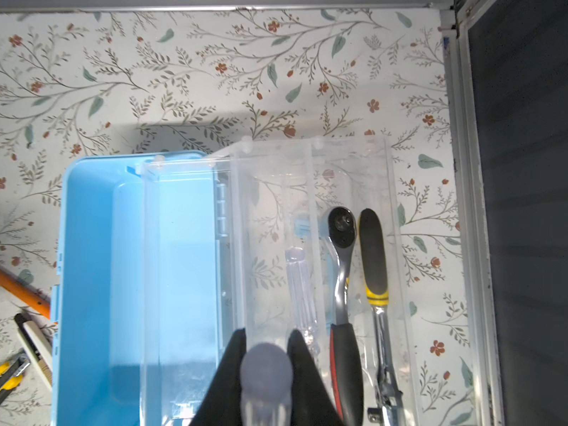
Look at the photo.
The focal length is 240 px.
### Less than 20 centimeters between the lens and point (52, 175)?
Nope.

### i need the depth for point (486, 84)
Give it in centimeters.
About 36.2 centimeters.

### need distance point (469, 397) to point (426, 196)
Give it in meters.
About 0.222 meters.

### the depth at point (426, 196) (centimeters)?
About 31.7 centimeters.

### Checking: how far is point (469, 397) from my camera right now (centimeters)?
About 29.6 centimeters.

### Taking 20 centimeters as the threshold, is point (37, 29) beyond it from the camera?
Yep.

